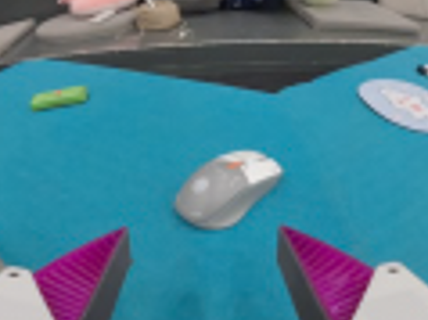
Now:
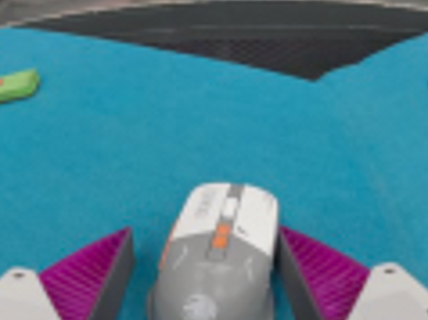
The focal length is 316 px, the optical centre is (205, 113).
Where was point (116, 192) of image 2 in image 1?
[153, 146]
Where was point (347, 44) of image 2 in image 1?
[311, 76]
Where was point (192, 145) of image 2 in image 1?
[195, 125]
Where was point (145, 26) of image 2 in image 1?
[155, 64]
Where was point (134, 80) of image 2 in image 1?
[156, 94]
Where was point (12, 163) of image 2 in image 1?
[79, 137]
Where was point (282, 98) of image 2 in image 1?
[250, 102]
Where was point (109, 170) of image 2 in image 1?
[147, 137]
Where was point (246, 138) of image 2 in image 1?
[227, 121]
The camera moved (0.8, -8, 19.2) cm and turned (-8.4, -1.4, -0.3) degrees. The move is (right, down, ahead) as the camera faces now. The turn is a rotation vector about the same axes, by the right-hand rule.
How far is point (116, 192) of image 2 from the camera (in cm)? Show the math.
Same point in image 1: (153, 146)
Lens distortion: small
Without the rotation = (153, 146) rotated by (8.4, 1.4, 0.3) degrees = (161, 99)
Disparity in y = 99 - 192 = -93 px
Pixels from centre = 99 - 113 = -14 px
Depth = (focal length * move down - pixels from centre * move ahead) / disparity = (316 * (-8) - (-14) * 19.2) / (-93) = (-2528 - (-268.8)) / (-93) = -2259.2 / (-93) = 24.3 cm
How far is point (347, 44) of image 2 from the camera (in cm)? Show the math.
Same point in image 1: (311, 76)
Lens distortion: too large to triangulate
Depth ~ 66.8 cm
